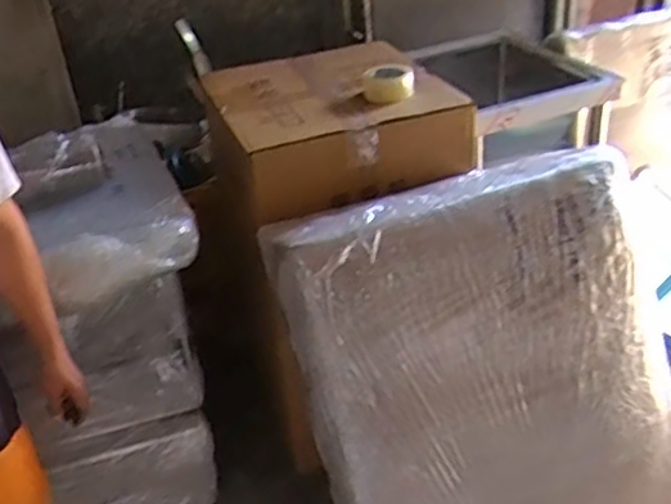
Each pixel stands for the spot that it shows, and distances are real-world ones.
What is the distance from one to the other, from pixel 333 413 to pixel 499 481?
0.387m

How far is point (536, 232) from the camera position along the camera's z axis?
1475 mm

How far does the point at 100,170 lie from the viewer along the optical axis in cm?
156.1

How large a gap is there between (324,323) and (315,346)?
55 millimetres

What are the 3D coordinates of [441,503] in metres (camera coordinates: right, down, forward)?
(0.206, 0.487, 1.451)

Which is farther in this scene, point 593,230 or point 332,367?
point 593,230

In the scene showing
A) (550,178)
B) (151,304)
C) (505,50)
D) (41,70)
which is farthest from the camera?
(505,50)

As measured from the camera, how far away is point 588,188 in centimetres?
151.7

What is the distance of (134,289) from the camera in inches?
61.16

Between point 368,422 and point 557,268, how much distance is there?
19.13 inches

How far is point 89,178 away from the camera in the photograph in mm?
1543

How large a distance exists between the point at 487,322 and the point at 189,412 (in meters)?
0.802

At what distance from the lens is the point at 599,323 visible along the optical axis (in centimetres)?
151.4

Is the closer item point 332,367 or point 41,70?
point 332,367

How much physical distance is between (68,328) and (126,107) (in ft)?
3.224

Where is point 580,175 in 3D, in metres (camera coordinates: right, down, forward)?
(0.495, -0.155, 1.513)

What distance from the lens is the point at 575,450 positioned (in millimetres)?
1525

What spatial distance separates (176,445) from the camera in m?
1.834

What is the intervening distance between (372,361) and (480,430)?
27.1 cm

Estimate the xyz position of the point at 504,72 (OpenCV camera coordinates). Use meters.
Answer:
(0.564, -0.598, 2.498)

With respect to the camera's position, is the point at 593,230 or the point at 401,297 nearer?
the point at 401,297

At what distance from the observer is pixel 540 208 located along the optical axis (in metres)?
1.478

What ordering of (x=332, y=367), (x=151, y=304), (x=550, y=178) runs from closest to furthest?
(x=332, y=367) → (x=550, y=178) → (x=151, y=304)
